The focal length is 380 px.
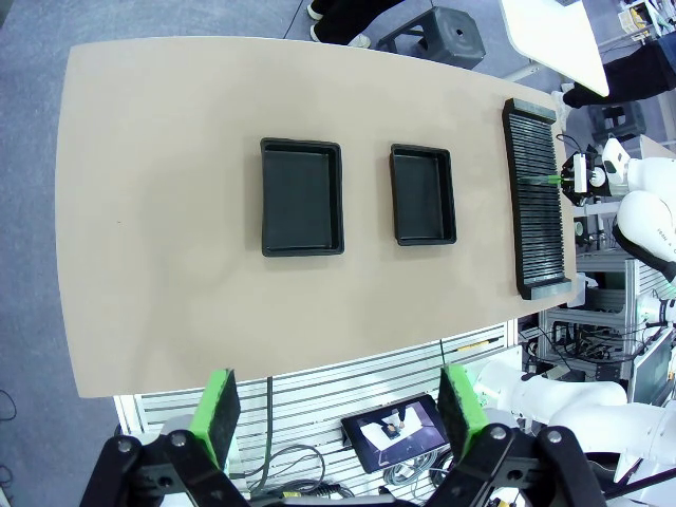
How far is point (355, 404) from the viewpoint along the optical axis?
83.0cm

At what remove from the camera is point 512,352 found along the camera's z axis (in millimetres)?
1007

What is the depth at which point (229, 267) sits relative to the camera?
0.591 m

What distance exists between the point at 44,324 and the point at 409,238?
4.476 feet

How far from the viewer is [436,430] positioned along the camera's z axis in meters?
0.807

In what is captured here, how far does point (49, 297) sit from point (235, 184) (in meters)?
1.122

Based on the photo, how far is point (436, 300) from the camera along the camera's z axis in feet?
2.446

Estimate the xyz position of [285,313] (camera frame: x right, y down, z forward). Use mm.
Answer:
(-87, 92, 627)

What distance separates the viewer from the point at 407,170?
2.344 feet

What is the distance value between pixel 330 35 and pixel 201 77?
1105 mm

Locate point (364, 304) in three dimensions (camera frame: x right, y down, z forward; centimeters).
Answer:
(4.8, 8.4, 68.3)

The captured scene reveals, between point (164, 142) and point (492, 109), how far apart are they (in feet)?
2.358

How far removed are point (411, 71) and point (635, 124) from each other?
2.496 m

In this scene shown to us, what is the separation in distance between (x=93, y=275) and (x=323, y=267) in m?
0.383

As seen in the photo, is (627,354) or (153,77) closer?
(153,77)

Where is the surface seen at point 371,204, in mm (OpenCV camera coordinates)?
(60, -98, 687)

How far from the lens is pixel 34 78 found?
1071mm

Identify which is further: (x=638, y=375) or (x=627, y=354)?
(x=627, y=354)

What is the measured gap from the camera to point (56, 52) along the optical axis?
3.606 ft

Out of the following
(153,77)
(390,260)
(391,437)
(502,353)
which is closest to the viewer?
(153,77)

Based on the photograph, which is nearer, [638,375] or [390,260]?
[390,260]

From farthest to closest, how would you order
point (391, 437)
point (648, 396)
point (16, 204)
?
point (648, 396) → point (16, 204) → point (391, 437)

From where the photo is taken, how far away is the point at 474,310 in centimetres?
78.6
